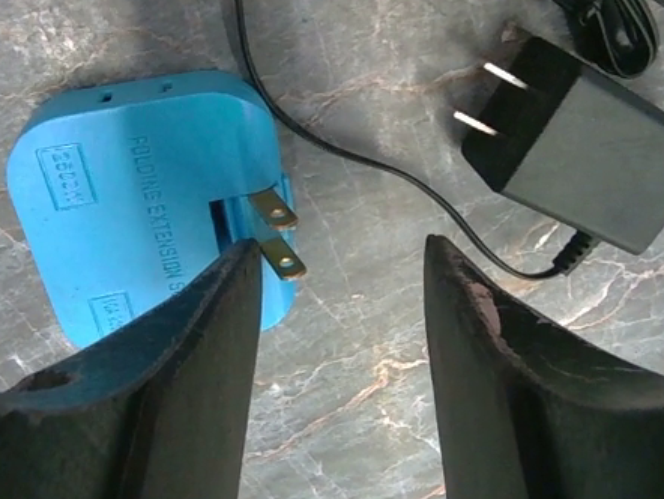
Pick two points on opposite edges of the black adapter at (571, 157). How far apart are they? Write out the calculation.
Actual size ≈ 3.4 cm
Edges: (538, 211), (618, 83)
Apparent size = √((618 − 538)² + (211 − 83)²) = 151 px
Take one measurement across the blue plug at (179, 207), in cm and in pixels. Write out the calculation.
Actual size ≈ 5.9 cm
Edges: (24, 232), (291, 190)
Apparent size = √((291 − 24)² + (232 − 190)²) = 270 px
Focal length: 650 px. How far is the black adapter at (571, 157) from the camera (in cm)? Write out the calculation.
Distance from the camera = focal length × actual size ÷ apparent size = 650 × 3.4 ÷ 151 = 14.6 cm
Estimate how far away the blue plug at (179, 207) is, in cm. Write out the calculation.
Distance from the camera = focal length × actual size ÷ apparent size = 650 × 5.9 ÷ 270 = 14.2 cm
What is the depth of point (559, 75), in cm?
14.3
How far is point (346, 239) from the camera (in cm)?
17.5
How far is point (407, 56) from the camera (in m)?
0.15
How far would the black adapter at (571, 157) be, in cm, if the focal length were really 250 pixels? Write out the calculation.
Distance from the camera = focal length × actual size ÷ apparent size = 250 × 3.4 ÷ 151 = 5.6 cm
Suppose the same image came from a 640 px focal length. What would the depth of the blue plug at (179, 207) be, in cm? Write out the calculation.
Distance from the camera = focal length × actual size ÷ apparent size = 640 × 5.9 ÷ 270 = 14.0 cm
